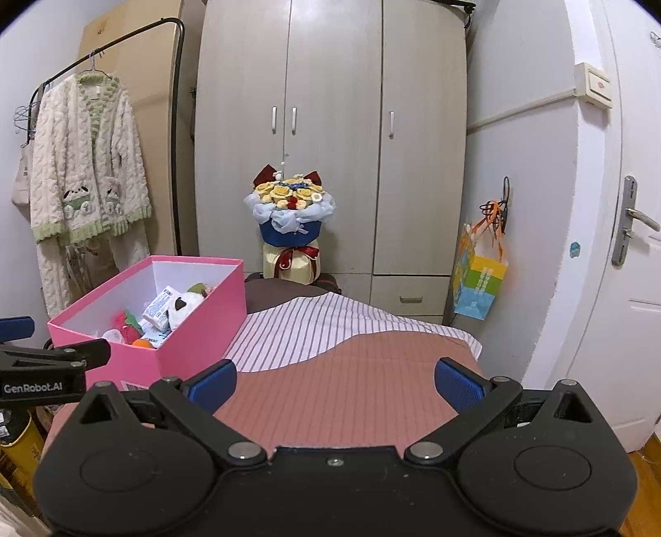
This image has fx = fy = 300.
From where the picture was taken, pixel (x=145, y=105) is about 98.0 centimetres away.
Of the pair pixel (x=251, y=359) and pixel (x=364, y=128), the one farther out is pixel (x=364, y=128).
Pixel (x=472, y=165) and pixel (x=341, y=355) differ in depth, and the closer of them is pixel (x=341, y=355).
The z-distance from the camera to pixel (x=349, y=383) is 40.8 centimetres.
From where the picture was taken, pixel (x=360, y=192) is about 110.1 centimetres away.
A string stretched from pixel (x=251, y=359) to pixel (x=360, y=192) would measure 83.9 centimetres.
